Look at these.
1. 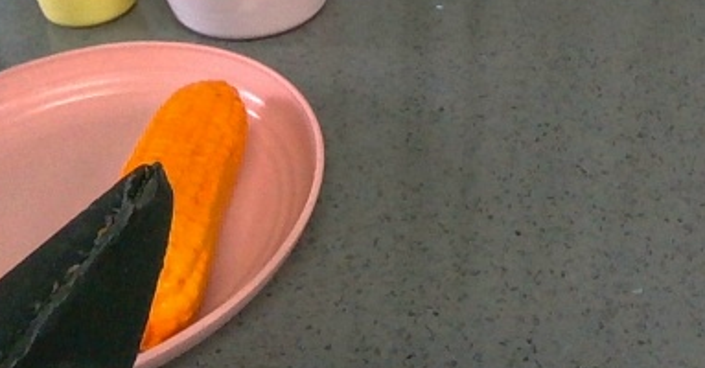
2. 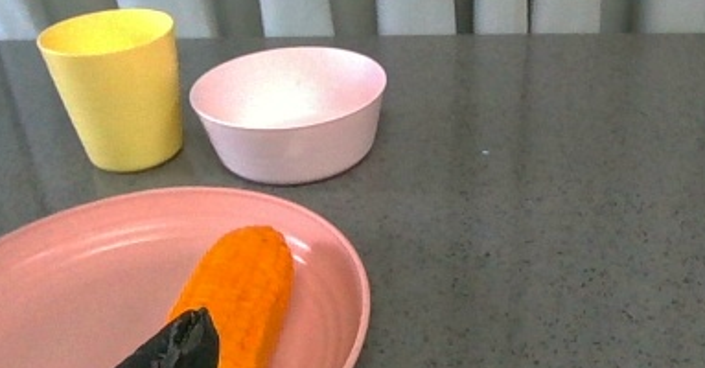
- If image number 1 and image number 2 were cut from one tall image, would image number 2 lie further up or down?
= up
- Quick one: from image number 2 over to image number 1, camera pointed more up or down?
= down
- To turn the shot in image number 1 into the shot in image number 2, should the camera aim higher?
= yes
